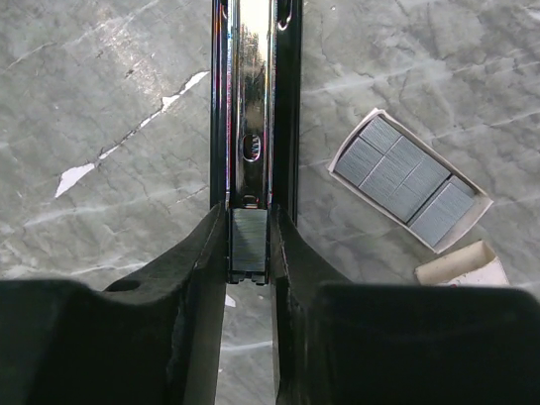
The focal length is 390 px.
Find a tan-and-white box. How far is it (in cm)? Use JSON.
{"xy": [484, 201], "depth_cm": 14.7}
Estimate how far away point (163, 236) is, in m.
0.17
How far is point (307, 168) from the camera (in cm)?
16.2
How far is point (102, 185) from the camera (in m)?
0.17
